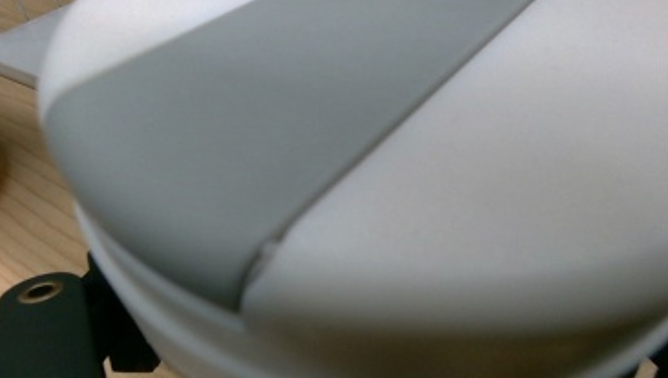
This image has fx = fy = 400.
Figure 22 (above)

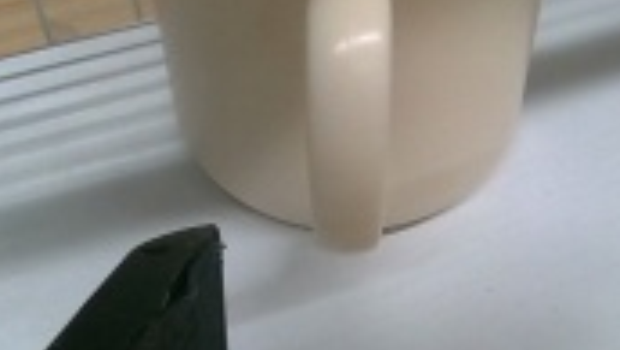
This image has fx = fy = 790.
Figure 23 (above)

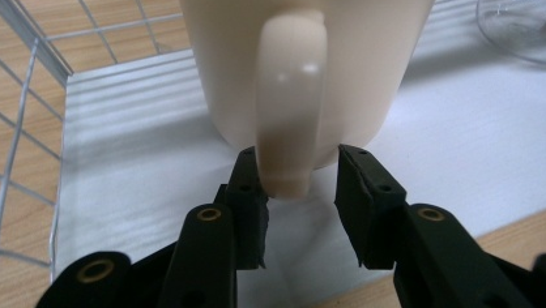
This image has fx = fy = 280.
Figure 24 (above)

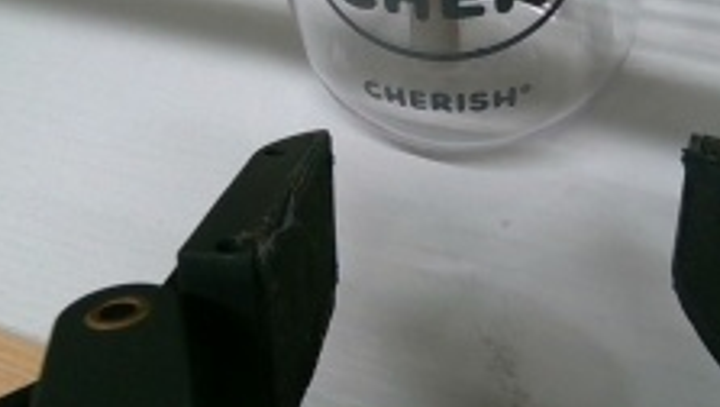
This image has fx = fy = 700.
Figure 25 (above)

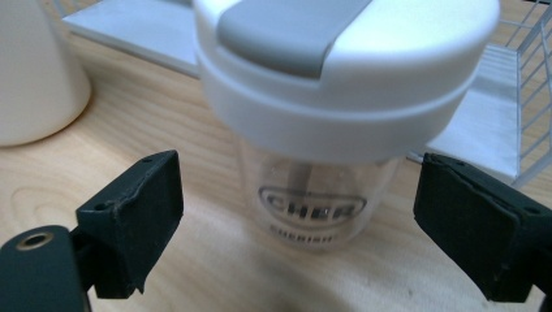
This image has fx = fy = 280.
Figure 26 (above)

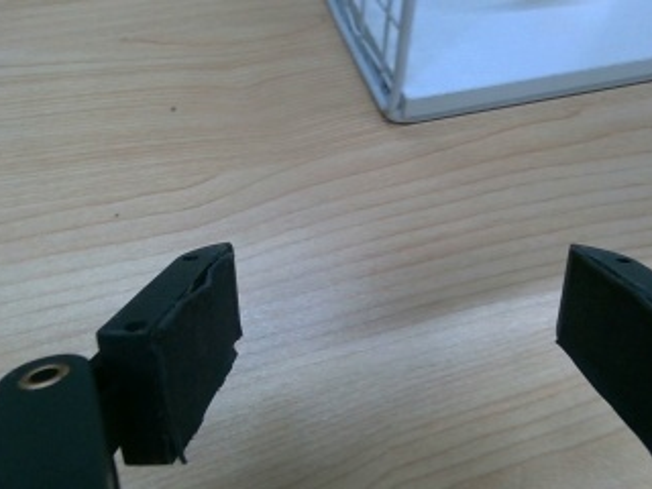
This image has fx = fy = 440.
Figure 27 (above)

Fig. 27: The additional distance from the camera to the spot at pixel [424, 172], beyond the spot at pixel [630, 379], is 4 inches.
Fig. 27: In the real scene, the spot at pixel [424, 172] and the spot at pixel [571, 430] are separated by 4 inches, point to point.
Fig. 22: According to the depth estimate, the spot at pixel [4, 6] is 12 inches from the camera.
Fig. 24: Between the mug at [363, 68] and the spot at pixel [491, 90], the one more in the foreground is the mug at [363, 68].
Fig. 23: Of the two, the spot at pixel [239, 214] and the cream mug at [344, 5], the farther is the spot at pixel [239, 214].
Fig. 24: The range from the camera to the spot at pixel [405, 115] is 6 inches.
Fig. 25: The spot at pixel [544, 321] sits 5 inches from the camera.
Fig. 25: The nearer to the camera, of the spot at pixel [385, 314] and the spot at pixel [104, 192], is the spot at pixel [385, 314].
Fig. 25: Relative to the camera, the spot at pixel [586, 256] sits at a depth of 5 inches.
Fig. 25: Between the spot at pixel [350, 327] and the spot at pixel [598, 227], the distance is 2 inches.
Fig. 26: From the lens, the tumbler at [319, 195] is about 4 inches away.
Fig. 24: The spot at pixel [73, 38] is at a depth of 8 inches.
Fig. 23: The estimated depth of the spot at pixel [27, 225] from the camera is 7 inches.
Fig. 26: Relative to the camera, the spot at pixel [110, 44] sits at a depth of 10 inches.
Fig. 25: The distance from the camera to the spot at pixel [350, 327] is 5 inches.
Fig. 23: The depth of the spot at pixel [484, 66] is 6 inches.
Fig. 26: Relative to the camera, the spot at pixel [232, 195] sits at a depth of 7 inches.
